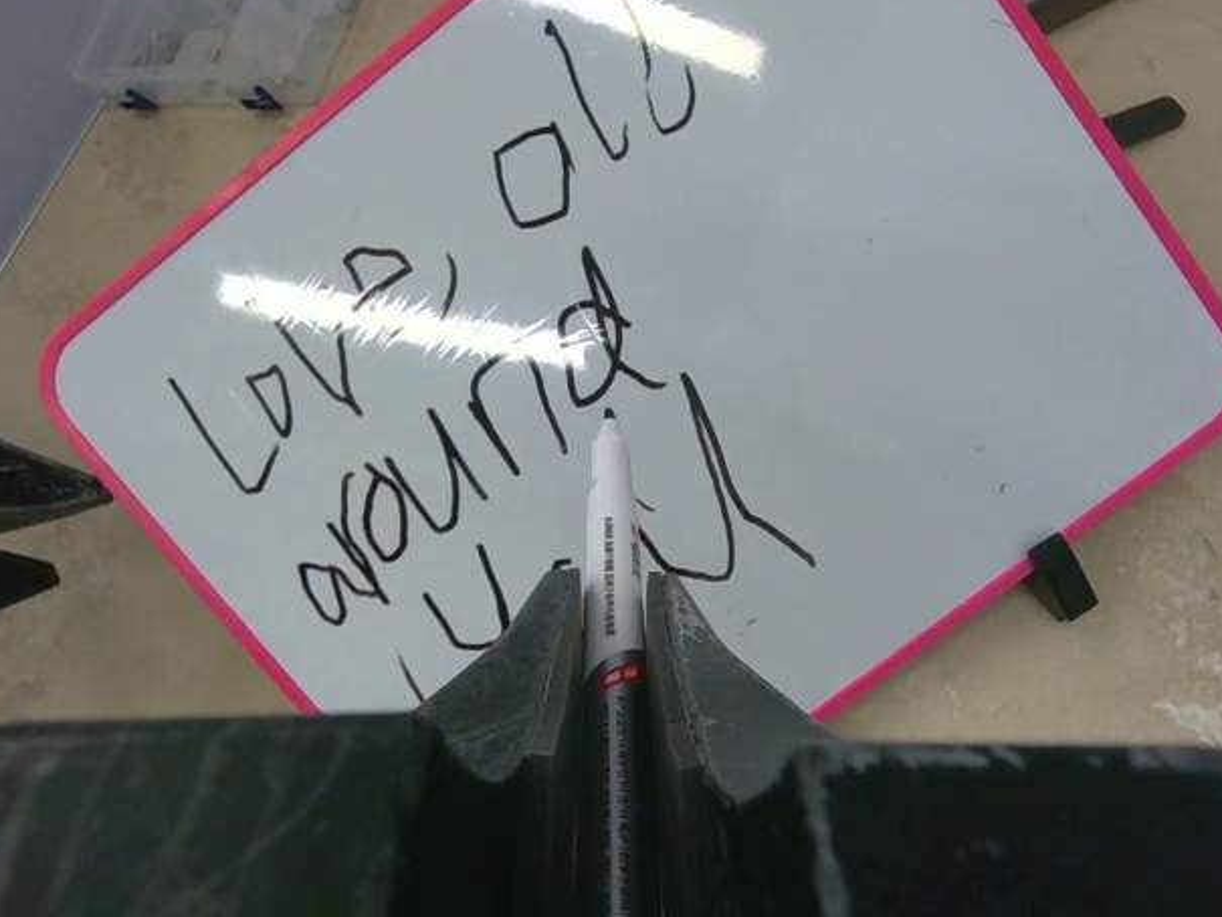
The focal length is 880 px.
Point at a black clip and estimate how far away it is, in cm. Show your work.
Pixel: (1063, 592)
Edges: (1036, 544), (1080, 617)
Size in pixels = √((1080 - 1036)² + (617 - 544)²) = 85 px
Physical size ≈ 3.2 cm
Depth = focal length · physical size / size in pixels = 880 · 3.2 / 85 = 33.1 cm
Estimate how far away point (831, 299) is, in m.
0.301
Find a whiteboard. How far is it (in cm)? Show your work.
Pixel: (718, 190)
Edges: (248, 644), (1051, 55)
Size in pixels = √((1051 - 248)² + (644 - 55)²) = 996 px
Physical size ≈ 34.6 cm
Depth = focal length · physical size / size in pixels = 880 · 34.6 / 996 = 30.6 cm
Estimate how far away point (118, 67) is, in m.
0.594
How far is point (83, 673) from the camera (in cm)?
47.3
